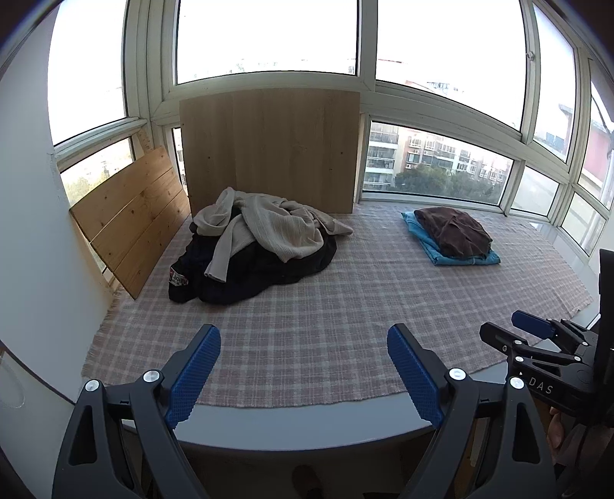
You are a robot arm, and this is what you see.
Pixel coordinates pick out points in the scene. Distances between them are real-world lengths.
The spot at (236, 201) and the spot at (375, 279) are three hundred eighty-five millimetres apart.
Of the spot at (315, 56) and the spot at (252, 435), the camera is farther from the spot at (315, 56).
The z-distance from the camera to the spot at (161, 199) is six hundred thirteen millimetres.
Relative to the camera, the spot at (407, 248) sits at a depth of six hundred thirty-five millimetres.
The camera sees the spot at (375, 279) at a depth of five hundred thirty-four millimetres.
